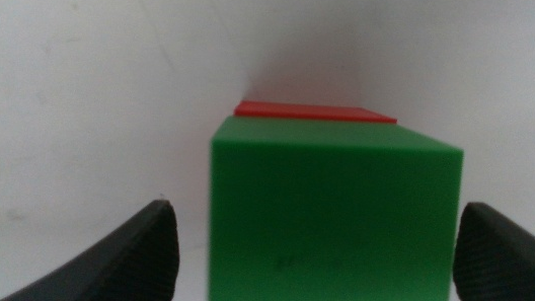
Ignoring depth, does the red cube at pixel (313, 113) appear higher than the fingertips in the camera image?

Yes.

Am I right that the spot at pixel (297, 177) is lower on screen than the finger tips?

No.

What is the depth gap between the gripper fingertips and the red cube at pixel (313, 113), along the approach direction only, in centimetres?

5.8

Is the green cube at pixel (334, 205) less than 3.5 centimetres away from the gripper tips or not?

Yes.

